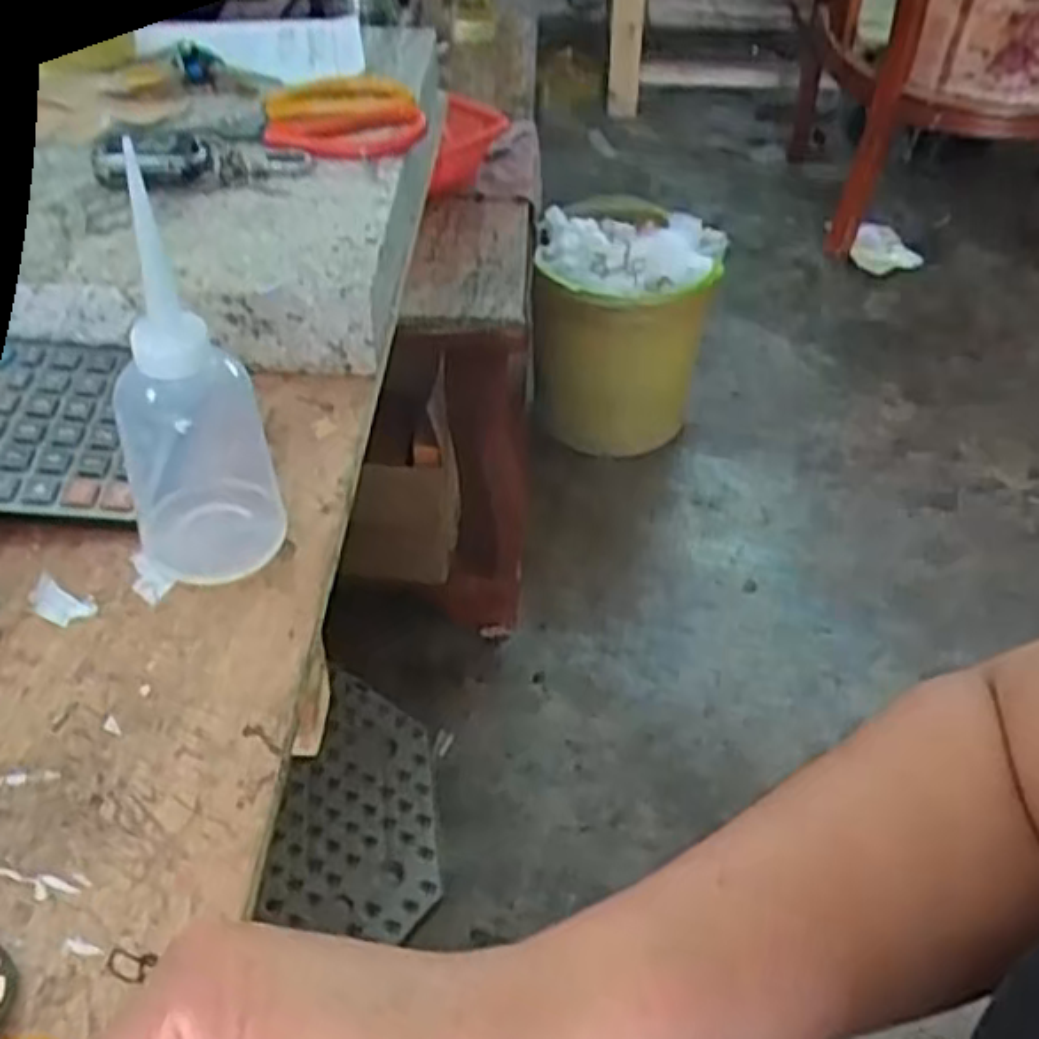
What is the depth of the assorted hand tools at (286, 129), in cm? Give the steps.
Edges: (93, 165), (420, 108)
Real size: about 21.1 cm
Size in the image = sqrt((420 - 93)^2 + (165 - 108)^2) = 332 px
Focal length: about 1090 px
Distance = focal length * real size / size in the image = 1090 * 21.1 / 332 = 69.3 cm
